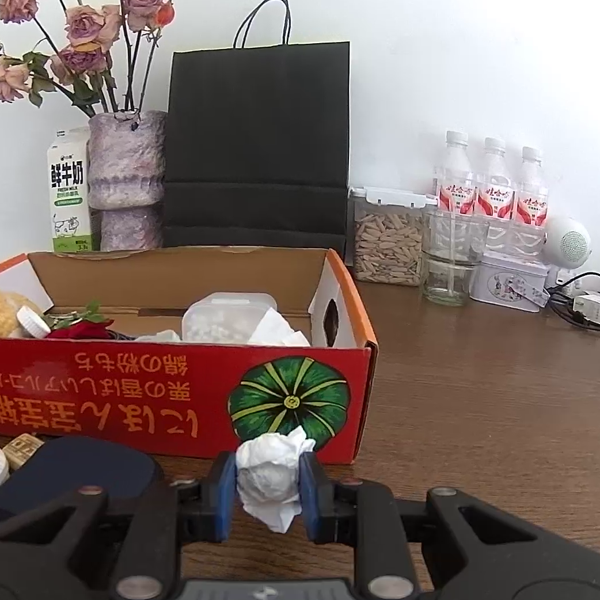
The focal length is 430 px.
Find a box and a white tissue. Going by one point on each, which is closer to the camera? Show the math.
Box: at (187, 398), depth: about 21.0 cm
White tissue: at (267, 460), depth: about 13.3 cm
Compare the depths: 13.3 < 21.0
Answer: white tissue
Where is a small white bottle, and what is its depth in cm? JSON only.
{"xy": [494, 188], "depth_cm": 52.1}
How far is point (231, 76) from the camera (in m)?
0.487
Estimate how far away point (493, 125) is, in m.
0.516
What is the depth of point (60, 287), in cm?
42.5
